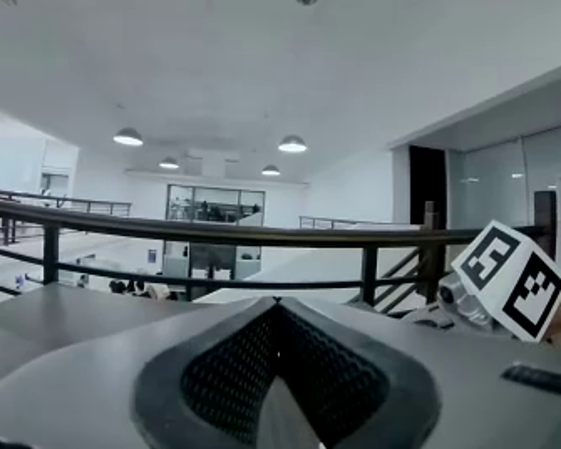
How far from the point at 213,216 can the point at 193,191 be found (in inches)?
34.58

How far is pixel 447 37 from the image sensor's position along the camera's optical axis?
6.523ft

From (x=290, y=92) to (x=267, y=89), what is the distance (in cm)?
44.9

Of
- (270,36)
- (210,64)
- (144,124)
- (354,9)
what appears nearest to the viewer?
(354,9)

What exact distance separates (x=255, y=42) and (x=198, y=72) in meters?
1.240

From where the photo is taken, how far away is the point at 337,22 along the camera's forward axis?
8.283ft

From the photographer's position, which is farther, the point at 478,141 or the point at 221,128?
the point at 221,128

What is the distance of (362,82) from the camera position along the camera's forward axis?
379.9 centimetres

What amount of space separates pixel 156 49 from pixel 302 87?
252.8 cm

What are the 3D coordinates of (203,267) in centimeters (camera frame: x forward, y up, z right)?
(835.8, -146.6, -255.1)

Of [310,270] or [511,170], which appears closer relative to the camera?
[310,270]

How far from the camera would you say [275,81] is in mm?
3883

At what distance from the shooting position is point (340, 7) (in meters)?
2.279

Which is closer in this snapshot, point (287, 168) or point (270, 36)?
point (270, 36)

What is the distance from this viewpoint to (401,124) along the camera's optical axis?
304.1cm

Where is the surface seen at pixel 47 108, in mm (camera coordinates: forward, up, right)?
(3110, 1815, -4041)

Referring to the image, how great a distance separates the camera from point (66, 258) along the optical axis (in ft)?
14.669

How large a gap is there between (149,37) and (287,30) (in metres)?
1.980

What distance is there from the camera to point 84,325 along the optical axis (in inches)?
23.38

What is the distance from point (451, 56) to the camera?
202.3 centimetres

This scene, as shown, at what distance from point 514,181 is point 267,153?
550.1cm

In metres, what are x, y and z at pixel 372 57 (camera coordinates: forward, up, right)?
(3.173, 2.479, 1.427)

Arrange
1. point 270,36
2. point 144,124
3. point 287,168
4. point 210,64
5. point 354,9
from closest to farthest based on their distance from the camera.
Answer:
point 354,9 < point 270,36 < point 210,64 < point 144,124 < point 287,168
